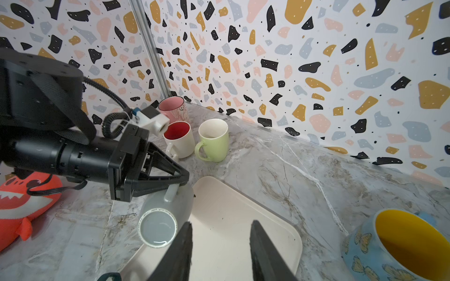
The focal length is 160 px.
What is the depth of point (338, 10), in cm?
32.8
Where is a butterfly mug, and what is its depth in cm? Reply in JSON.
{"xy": [394, 249], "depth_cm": 26.5}
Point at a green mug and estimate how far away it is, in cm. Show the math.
Position in the image: (213, 129)
Edge pixels: (200, 138), (229, 142)
Size in the image = sqrt((229 - 200)^2 + (142 - 138)^2) = 29 px
Actual size: about 8.0 cm
Distance = focal length * actual size / size in the image = 160 * 8.0 / 29 = 44.1 cm
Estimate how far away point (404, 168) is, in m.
0.413
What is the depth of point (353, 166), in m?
0.428
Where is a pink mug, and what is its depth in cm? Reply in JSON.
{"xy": [171, 103], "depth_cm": 54.9}
